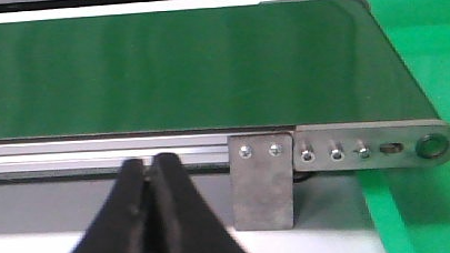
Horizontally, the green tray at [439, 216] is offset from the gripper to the right.
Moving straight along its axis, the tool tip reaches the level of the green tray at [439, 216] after 0.160 metres.
